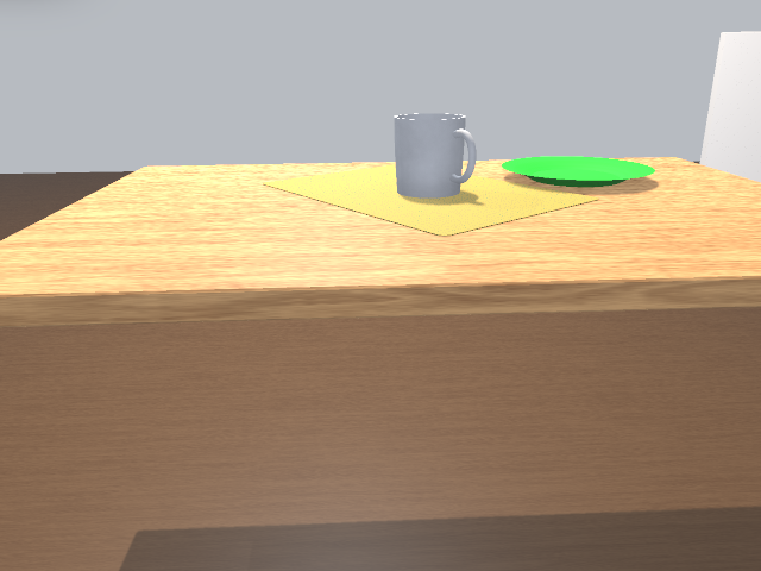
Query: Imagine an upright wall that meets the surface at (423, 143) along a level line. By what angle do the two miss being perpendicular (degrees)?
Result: about 88 deg
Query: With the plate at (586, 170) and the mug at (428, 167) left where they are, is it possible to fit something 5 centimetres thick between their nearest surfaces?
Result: yes
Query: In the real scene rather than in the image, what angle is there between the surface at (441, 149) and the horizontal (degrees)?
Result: about 88 deg
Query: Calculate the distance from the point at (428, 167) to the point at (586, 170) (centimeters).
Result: about 32 centimetres
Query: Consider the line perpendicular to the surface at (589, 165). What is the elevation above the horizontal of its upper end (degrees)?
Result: about 78 deg
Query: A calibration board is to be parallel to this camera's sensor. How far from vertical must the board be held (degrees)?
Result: about 20 deg
